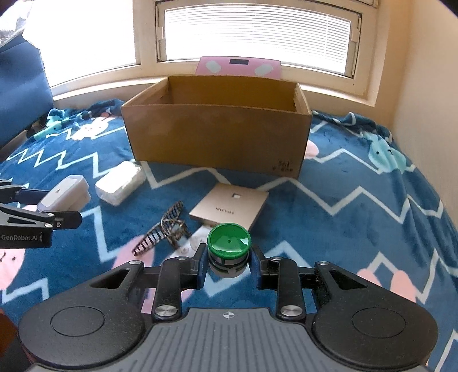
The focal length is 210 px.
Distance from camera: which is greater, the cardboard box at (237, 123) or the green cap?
the cardboard box
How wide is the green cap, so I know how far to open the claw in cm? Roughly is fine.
3 cm
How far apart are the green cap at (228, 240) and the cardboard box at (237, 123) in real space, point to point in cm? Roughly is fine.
24 cm
